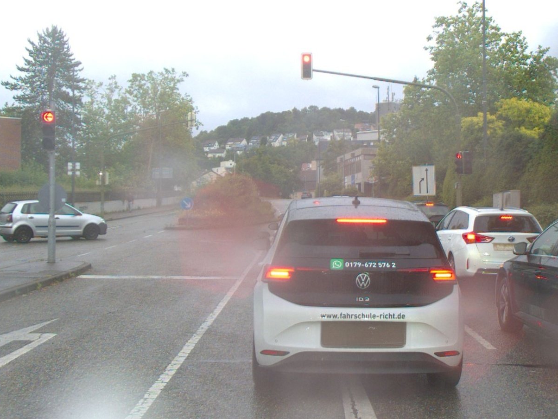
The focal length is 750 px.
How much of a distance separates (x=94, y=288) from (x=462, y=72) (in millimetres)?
43080

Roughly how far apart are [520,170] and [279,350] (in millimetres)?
24625

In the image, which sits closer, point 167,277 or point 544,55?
point 167,277

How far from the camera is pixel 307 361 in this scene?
19.0 ft

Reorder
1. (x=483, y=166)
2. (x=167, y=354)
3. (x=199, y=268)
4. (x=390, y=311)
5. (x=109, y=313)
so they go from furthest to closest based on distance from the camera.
(x=483, y=166) > (x=199, y=268) > (x=109, y=313) > (x=167, y=354) > (x=390, y=311)

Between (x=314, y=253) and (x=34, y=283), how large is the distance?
8.58 metres

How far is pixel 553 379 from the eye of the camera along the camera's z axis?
6.42 metres

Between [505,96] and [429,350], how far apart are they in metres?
49.3

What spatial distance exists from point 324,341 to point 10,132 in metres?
80.1

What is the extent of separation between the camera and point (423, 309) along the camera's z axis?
224 inches

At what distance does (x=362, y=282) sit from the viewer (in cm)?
571

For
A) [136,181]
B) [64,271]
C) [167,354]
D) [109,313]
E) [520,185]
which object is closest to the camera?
[167,354]

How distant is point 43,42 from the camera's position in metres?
80.6

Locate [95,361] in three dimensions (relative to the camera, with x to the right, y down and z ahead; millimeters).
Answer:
(-1759, 1388, 7331)

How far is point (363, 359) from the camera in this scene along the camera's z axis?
5.67m

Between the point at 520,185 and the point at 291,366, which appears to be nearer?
the point at 291,366

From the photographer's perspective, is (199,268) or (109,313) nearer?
(109,313)

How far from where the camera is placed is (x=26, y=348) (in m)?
8.08

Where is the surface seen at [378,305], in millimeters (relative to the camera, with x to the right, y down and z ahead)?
(767, 702, 5712)

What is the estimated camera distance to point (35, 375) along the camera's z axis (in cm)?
684

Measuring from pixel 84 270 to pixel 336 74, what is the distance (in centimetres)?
1629

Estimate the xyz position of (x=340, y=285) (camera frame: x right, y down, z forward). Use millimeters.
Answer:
(477, 552, 5727)

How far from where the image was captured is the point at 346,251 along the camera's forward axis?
18.9 ft
